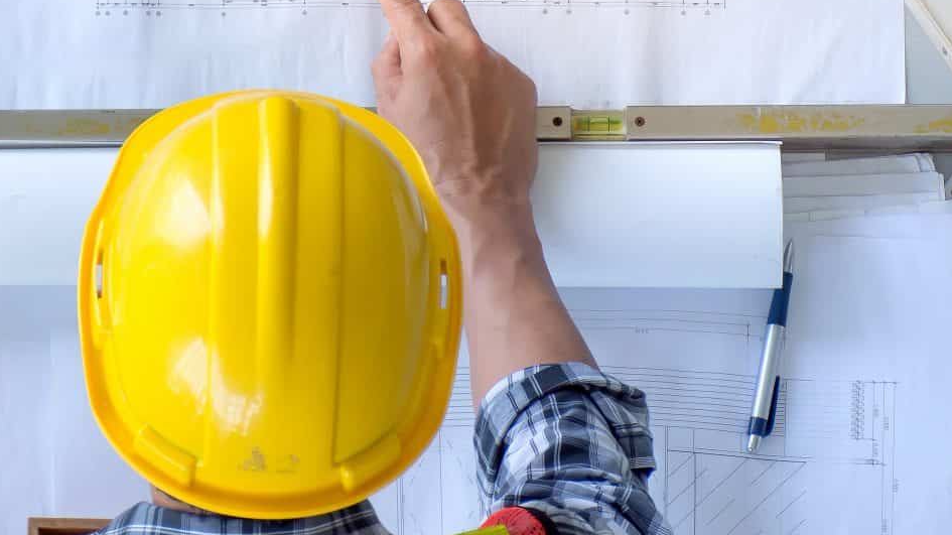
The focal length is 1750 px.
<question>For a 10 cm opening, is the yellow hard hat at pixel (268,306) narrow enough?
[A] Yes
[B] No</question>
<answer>[B]</answer>
